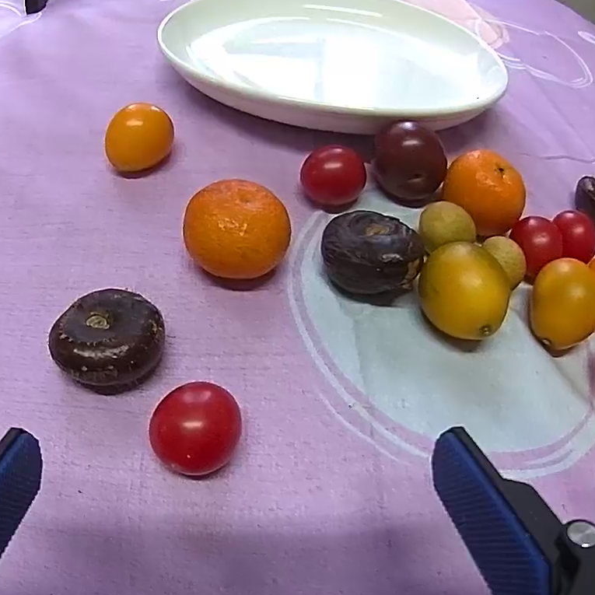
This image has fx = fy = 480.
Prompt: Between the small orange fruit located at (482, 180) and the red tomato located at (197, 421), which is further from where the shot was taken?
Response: The small orange fruit

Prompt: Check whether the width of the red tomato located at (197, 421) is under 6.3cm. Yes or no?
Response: Yes

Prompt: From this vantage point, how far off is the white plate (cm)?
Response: Approx. 32.8cm

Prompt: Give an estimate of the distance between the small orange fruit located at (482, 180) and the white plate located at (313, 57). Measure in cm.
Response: Approx. 18.7cm

